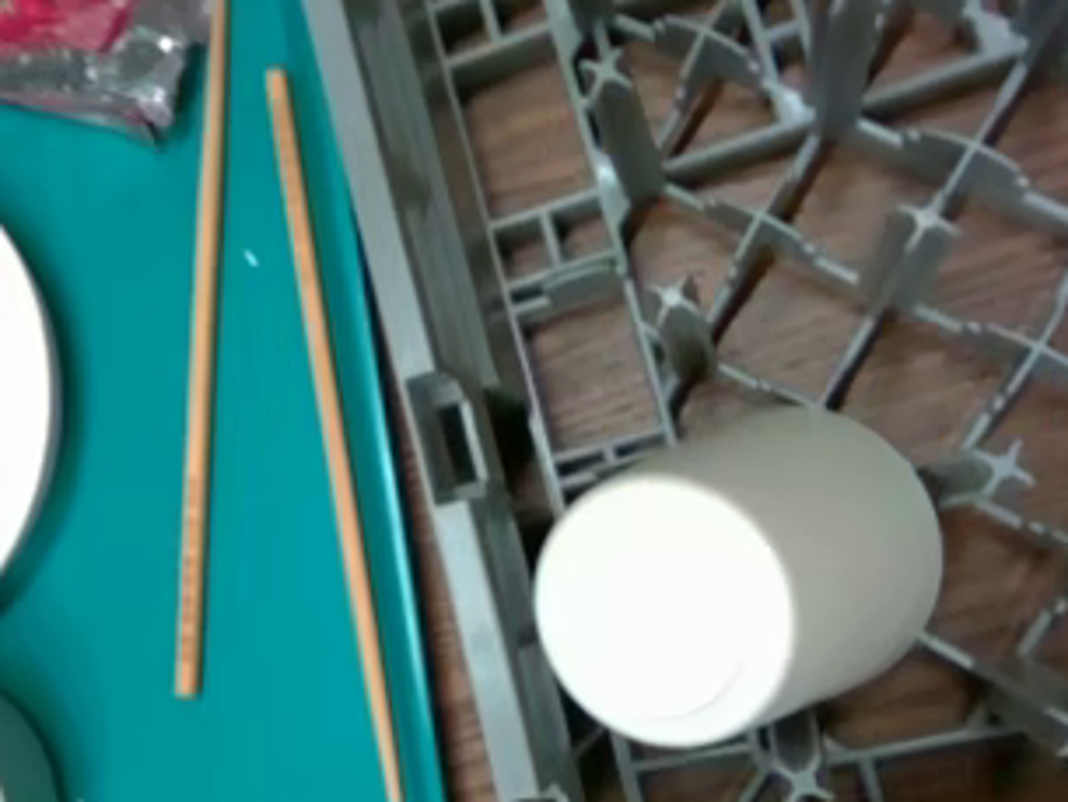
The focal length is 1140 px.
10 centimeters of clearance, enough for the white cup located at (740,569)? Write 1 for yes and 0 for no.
1
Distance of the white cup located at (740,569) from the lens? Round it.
~22 centimeters
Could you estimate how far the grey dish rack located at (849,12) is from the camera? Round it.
~24 centimeters
